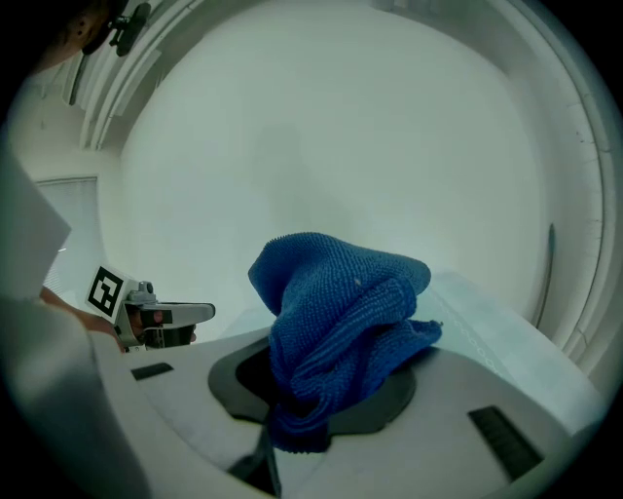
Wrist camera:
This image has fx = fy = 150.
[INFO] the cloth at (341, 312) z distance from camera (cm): 5.9
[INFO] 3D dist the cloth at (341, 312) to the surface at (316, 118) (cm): 54.8
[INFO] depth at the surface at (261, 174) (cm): 47.0
